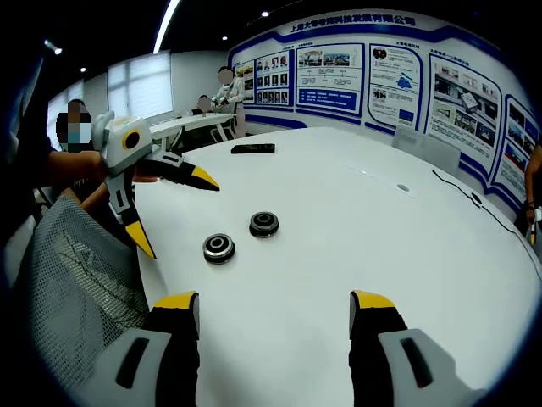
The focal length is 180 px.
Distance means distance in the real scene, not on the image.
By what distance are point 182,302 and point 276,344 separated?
0.114 metres

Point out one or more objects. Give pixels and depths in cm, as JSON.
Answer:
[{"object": "black phone", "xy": [252, 148], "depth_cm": 58.7}]

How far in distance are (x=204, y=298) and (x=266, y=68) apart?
11.551ft

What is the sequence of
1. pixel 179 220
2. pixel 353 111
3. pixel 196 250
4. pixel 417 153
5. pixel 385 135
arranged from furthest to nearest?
pixel 353 111 → pixel 385 135 → pixel 417 153 → pixel 179 220 → pixel 196 250

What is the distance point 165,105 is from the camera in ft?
9.614

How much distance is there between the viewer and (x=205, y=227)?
0.277 m

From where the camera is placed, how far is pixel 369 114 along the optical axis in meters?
1.707

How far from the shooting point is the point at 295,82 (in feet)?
7.370

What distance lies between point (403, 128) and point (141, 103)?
4.391 metres

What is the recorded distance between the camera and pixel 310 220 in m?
0.296

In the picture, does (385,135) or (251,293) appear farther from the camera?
(385,135)

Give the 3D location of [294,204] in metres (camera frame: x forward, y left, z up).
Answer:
(0.332, -0.037, 0.010)

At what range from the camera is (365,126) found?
1828 millimetres

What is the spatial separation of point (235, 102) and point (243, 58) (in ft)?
6.370

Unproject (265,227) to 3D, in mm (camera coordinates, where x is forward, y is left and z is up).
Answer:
(253, 13, -25)

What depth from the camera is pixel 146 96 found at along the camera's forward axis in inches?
99.06

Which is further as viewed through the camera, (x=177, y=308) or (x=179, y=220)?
(x=179, y=220)

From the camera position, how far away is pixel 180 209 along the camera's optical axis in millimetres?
316
